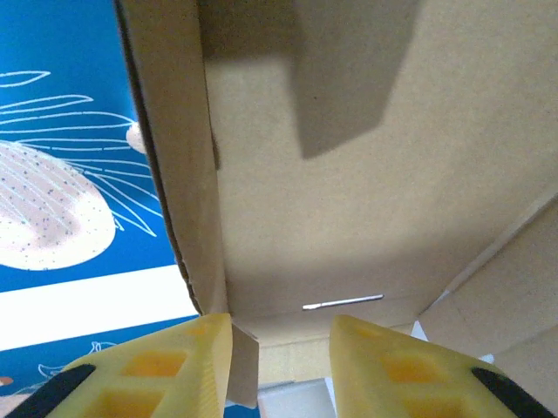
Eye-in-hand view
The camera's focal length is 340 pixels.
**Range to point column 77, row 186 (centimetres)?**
34.6 centimetres.

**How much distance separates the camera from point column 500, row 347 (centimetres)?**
That's 20.8 centimetres.

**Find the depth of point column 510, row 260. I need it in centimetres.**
Roughly 19.3 centimetres.

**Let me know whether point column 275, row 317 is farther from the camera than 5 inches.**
yes

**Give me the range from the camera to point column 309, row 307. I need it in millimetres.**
About 246 millimetres from the camera.

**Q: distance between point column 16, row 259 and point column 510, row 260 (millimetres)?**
474 millimetres or so.

